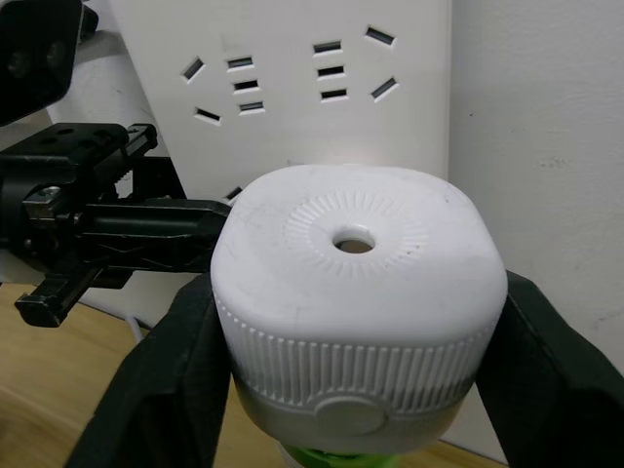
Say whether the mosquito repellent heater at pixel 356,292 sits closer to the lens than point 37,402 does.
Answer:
Yes
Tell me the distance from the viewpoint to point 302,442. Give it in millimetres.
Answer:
78 mm
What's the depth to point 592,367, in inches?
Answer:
2.4 in
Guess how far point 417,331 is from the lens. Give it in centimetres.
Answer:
6.2 cm
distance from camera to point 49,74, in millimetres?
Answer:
121 mm
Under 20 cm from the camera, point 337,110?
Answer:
Yes
